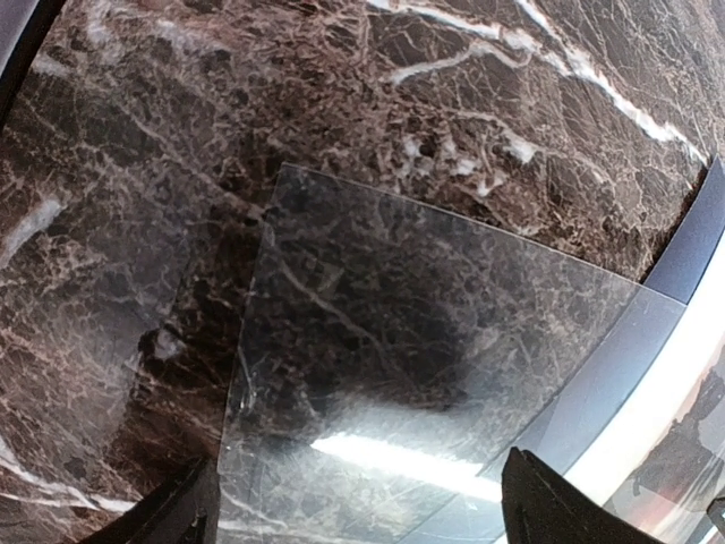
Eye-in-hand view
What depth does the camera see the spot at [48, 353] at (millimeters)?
79 millimeters

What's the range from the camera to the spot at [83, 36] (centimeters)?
6.6 centimeters

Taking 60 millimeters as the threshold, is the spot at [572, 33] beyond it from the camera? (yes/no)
yes

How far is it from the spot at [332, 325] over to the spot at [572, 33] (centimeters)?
11.4 centimeters

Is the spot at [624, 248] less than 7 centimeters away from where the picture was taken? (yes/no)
no

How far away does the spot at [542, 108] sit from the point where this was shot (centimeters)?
9.4 centimeters

